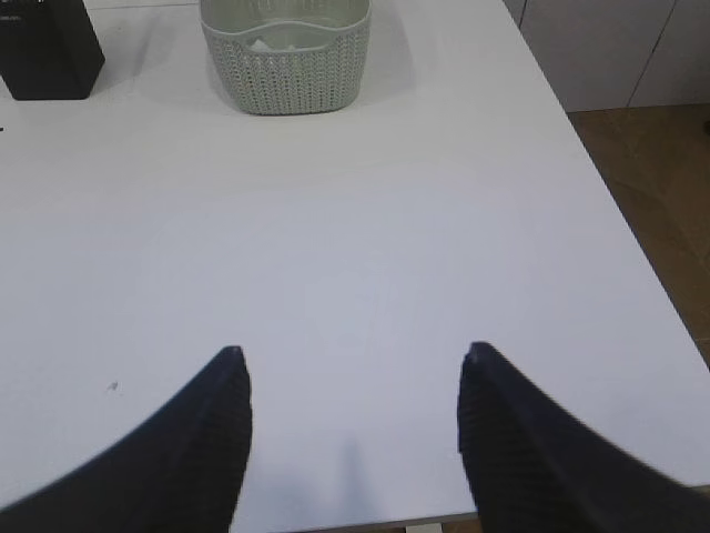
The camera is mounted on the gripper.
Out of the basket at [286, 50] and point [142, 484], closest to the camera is point [142, 484].
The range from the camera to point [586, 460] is 7.4 centimetres.
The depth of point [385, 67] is 58.1 centimetres.
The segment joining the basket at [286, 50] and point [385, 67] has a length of 15.0 centimetres.
